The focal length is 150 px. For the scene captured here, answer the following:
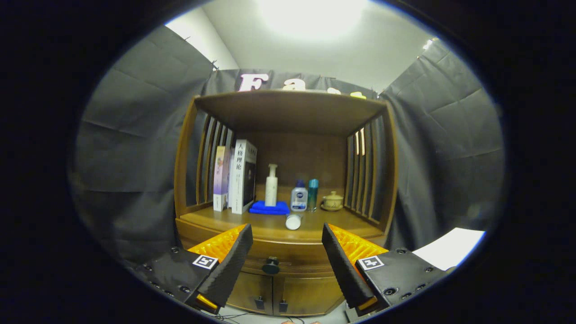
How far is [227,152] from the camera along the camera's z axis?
0.457 metres

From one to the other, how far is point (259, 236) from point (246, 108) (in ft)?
1.333

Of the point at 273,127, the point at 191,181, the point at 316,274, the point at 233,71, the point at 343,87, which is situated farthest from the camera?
the point at 343,87

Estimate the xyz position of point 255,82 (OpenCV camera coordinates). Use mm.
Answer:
(-352, -936, 1154)

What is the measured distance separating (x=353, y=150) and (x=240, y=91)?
1.692 ft

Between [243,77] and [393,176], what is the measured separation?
1519 millimetres

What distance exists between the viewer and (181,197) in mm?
306

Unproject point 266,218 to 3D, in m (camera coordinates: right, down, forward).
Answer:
(-0.078, 0.176, 0.423)

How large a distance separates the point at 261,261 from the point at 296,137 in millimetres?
568

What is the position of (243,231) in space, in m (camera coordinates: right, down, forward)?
(-0.043, 0.065, 0.116)

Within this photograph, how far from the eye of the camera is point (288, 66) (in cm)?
190.5

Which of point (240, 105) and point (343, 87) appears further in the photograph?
point (343, 87)

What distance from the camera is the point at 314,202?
21.44 inches

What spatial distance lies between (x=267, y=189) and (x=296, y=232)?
24.9 centimetres

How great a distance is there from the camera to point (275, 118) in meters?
0.488

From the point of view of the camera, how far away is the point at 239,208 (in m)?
0.427

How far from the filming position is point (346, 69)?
1.749 meters

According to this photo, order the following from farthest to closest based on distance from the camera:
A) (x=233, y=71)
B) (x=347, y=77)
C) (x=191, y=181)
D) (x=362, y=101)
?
1. (x=347, y=77)
2. (x=233, y=71)
3. (x=191, y=181)
4. (x=362, y=101)

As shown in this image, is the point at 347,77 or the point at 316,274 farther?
the point at 347,77

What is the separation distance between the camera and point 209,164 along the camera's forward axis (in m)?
0.458

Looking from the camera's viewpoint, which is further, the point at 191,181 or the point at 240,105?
the point at 191,181

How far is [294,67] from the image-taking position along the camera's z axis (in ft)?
6.220

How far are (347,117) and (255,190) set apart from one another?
0.493 meters
